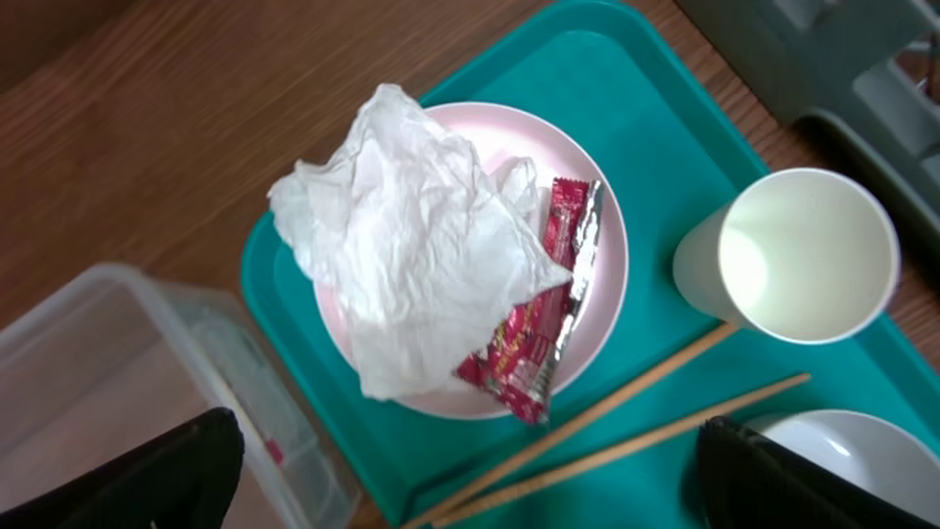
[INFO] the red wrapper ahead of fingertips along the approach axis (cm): 15.2
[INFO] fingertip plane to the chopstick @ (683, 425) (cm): 14.2
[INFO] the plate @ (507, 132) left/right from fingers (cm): right: 2.2
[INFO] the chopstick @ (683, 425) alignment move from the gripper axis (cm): right: 12.7, down: 13.8
